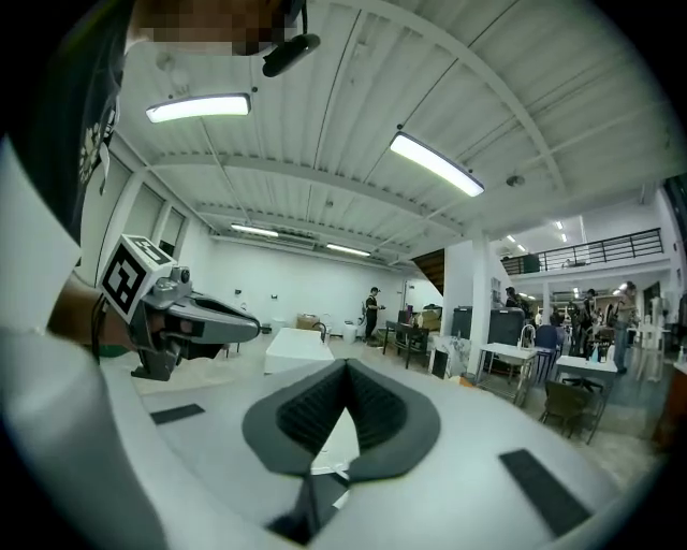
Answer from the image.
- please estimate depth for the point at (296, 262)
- 5107 mm.
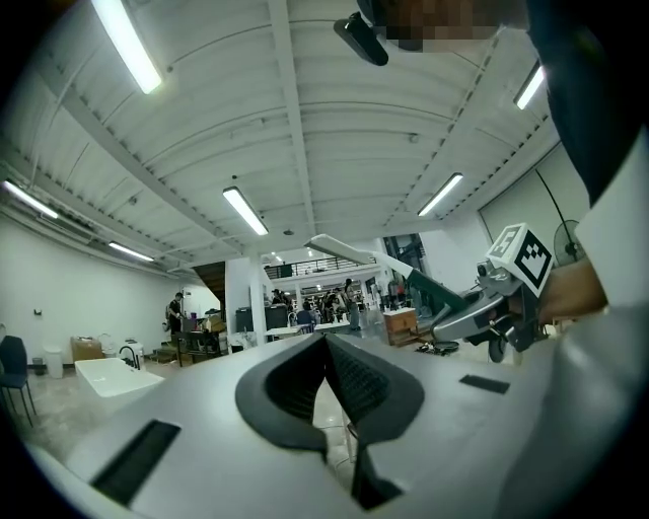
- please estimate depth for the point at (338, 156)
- 1733 mm.
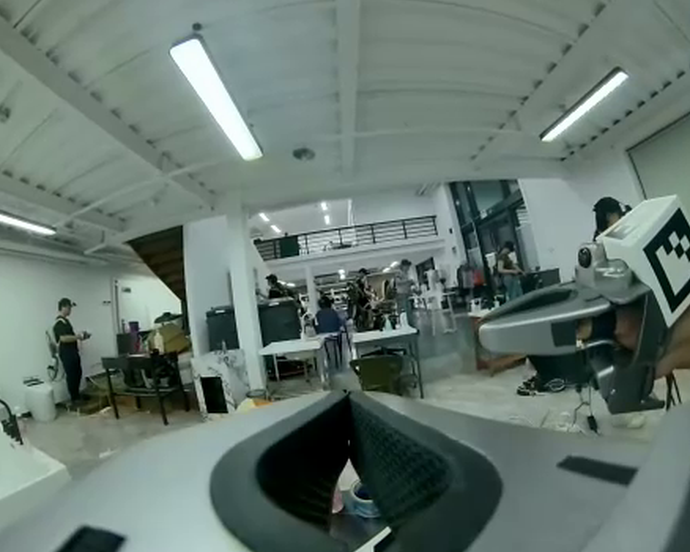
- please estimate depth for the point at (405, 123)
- 2288 mm.
